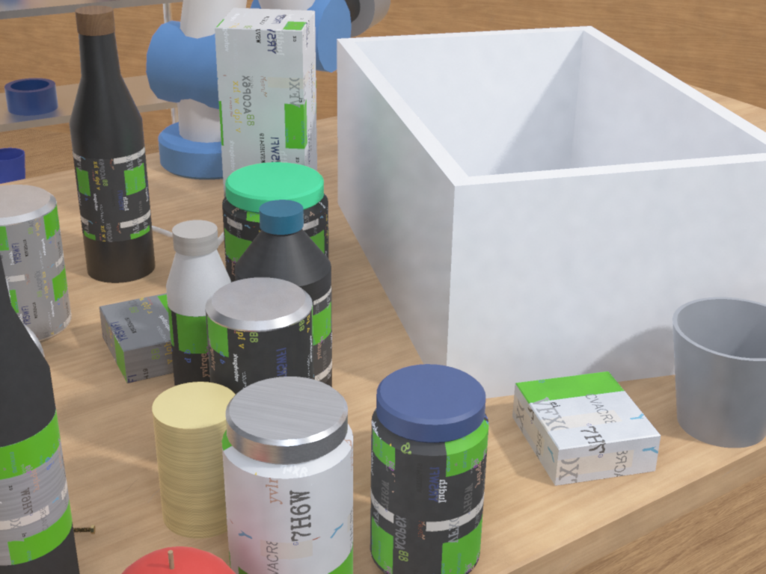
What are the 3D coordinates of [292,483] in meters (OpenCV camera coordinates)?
(-0.046, 0.099, 0.557)

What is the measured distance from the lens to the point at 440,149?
790 mm

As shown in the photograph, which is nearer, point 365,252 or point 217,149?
point 365,252

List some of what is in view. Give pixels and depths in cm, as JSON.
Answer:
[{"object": "bottle", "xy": [109, 158], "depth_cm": 91.7}, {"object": "jar", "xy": [289, 478], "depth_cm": 55.6}]

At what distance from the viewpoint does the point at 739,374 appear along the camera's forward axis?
72.3 cm

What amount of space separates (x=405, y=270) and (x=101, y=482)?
0.963 ft

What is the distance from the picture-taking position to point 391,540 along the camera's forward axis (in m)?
0.622

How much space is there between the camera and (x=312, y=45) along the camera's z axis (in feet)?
3.166

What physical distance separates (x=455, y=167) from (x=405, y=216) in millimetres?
116

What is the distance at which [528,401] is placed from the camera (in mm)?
756

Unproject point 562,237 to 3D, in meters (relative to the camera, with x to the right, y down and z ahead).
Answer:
(0.124, -0.034, 0.766)

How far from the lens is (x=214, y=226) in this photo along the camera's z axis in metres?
0.750

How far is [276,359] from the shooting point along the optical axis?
67.1 cm

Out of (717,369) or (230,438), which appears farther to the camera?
(717,369)

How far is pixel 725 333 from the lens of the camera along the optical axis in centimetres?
79.7

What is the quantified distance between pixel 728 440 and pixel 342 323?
318 millimetres

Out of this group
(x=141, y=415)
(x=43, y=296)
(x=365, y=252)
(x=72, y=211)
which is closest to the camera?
(x=141, y=415)

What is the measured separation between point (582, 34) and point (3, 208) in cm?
58.3
